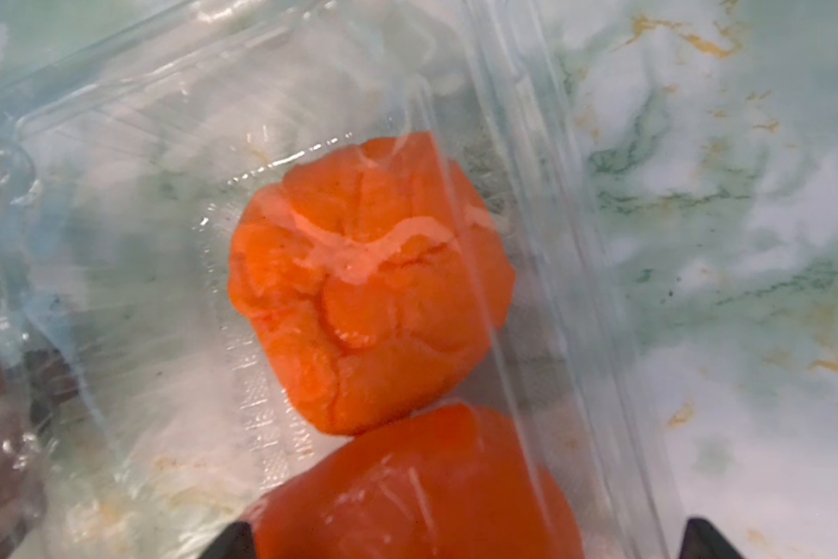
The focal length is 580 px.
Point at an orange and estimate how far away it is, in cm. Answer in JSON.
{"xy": [370, 269], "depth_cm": 12.5}
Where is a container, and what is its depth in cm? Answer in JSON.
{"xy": [129, 426], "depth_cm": 18.6}
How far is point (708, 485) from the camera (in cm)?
14.9
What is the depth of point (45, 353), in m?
0.19
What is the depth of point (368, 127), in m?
0.17
